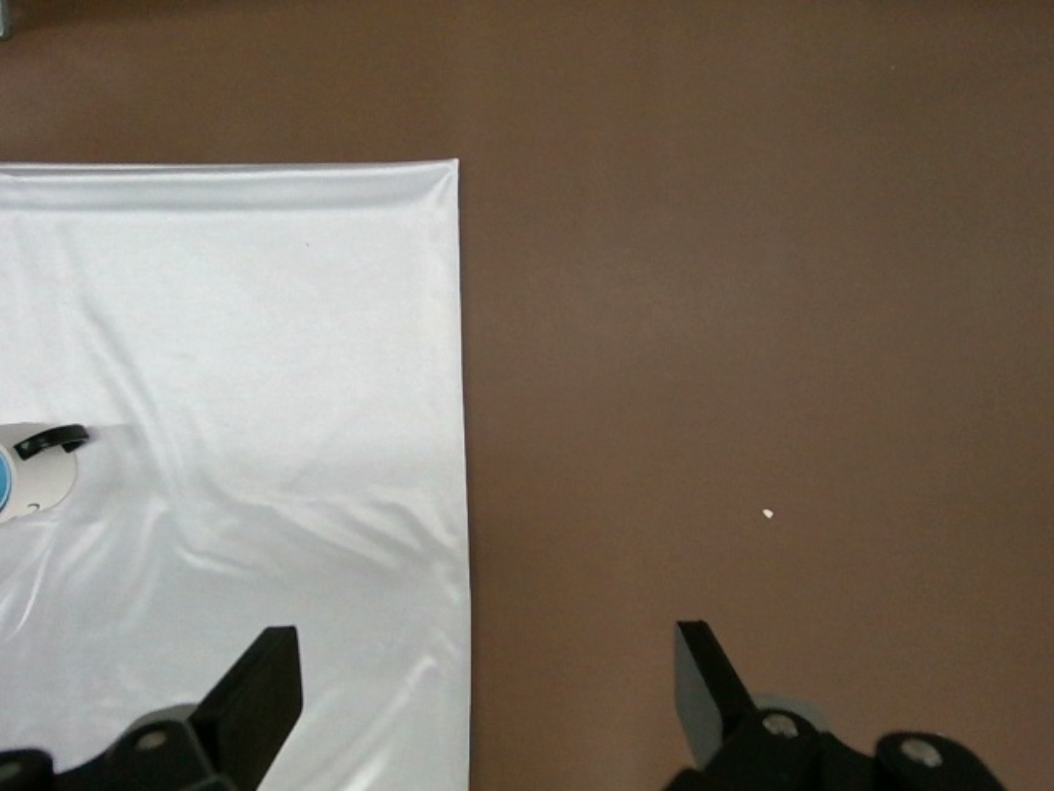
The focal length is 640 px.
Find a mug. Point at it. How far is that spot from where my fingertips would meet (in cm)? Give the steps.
Where the fingertips would meet: pixel (489, 630), depth ~ 16.4 cm
Mug: pixel (41, 475), depth ~ 57.4 cm
Ahead = object depth - fingertip depth = 57.4 - 16.4 = 41.0 cm
Right of the fingertips ~ -43.4 cm
Down from the fingertips ~ 1.0 cm
Distance = sqrt(ahead**2 + right**2 + down**2) = sqrt(41.0**2 + (-43.4)**2 + 1.0**2) = 59.7 cm
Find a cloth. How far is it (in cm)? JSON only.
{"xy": [247, 363], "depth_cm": 62.3}
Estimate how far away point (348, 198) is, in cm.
61.7
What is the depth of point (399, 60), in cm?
61.3
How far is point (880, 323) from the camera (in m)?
0.633
